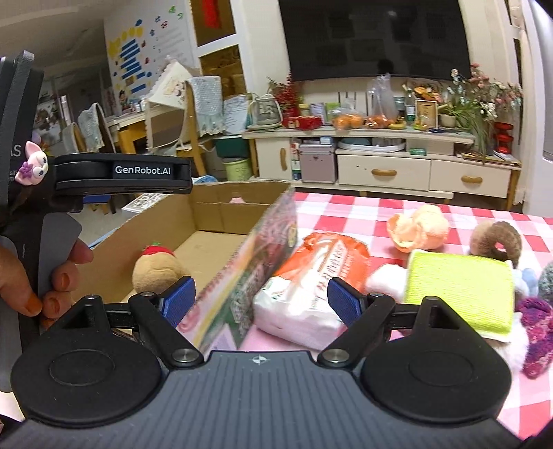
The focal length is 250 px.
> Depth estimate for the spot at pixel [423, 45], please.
~0.99 m
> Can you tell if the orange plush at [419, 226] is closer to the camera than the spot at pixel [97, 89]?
Yes
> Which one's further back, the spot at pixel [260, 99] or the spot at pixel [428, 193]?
The spot at pixel [260, 99]
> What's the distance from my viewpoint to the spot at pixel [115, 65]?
~2.52 m
